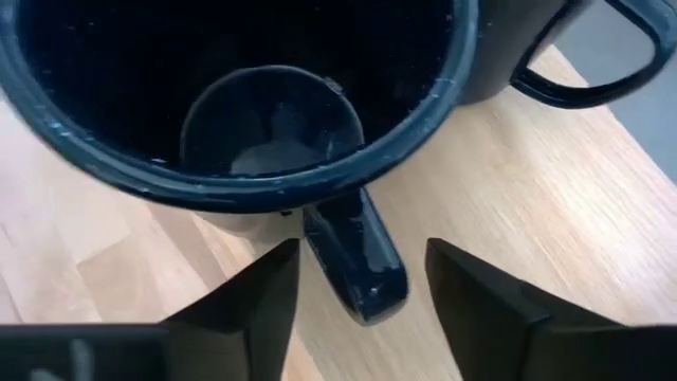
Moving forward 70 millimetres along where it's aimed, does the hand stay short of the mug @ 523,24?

No

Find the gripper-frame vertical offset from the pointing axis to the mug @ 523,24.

Up: 69 millimetres.

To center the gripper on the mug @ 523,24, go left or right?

Right.

